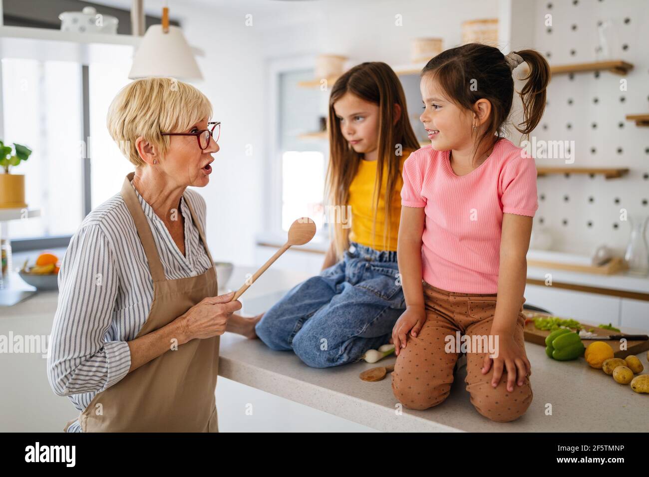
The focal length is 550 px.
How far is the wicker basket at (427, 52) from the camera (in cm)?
325.6
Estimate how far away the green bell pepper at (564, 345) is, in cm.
132.5
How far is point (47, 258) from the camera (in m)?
1.943
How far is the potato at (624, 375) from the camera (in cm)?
118.3
